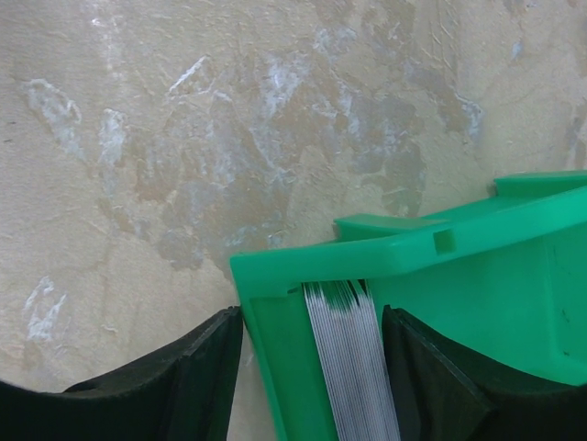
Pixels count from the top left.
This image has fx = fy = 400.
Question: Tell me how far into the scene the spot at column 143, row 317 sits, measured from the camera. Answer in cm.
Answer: 16.7 cm

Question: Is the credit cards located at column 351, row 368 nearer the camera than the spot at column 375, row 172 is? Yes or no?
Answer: Yes

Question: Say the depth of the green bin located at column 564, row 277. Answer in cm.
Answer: 20.4 cm

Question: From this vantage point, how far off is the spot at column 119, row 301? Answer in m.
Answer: 0.164 m

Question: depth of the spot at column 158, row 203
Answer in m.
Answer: 0.166 m

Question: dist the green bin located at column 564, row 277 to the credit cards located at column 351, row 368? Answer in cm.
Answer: 14.8 cm

